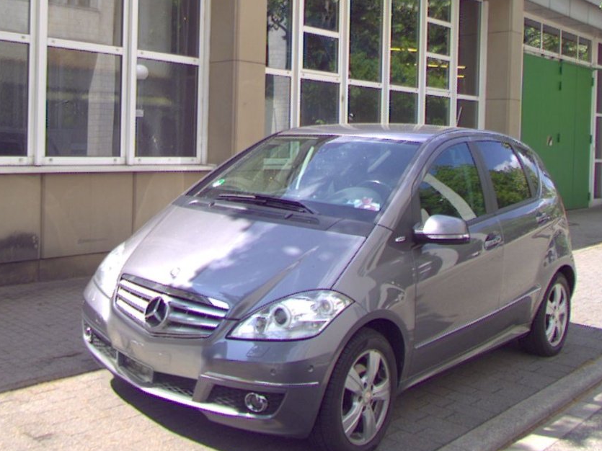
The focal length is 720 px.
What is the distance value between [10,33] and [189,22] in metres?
2.68

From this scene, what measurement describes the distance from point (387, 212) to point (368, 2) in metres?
10.2

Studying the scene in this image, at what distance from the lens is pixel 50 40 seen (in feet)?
21.9

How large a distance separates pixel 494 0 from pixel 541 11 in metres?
2.52

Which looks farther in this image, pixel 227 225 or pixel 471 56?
pixel 471 56

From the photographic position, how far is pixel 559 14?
55.0 ft

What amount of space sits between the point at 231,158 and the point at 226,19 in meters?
3.83

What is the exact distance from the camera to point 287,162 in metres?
4.65

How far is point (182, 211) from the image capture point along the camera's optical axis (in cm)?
427

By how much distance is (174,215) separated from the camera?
4272mm

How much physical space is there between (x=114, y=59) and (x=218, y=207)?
14.4 feet

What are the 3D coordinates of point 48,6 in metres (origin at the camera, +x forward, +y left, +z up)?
(7.06, 2.64, 2.21)

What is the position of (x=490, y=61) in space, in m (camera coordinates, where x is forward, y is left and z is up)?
(14.47, -3.54, 3.05)

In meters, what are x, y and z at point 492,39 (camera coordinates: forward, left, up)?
(14.45, -3.58, 3.46)

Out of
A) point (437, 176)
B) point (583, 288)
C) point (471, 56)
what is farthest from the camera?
point (471, 56)

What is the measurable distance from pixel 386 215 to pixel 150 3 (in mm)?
5488

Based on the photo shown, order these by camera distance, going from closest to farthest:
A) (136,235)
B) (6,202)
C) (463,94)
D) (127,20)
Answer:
(136,235) → (6,202) → (127,20) → (463,94)

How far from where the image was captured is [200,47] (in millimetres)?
8291

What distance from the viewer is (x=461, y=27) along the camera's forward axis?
48.9ft

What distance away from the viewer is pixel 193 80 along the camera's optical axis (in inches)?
336

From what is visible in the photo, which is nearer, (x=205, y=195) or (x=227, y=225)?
(x=227, y=225)

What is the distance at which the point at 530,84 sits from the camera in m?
16.3

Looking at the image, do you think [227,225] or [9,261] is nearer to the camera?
[227,225]
